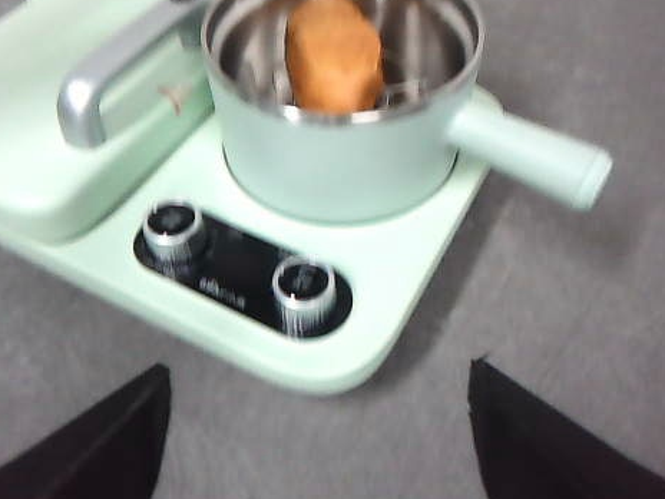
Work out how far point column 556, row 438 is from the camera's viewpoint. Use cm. Approximately 9.2 centimetres.
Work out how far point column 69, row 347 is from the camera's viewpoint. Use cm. Approximately 39.6 centimetres.
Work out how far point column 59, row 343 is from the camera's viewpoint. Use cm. Approximately 39.7 centimetres.
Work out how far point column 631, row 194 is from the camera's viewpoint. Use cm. Approximately 47.2 centimetres.
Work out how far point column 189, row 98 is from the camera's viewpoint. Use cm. Approximately 41.4 centimetres.
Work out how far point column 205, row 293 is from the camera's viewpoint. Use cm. Approximately 35.2 centimetres.
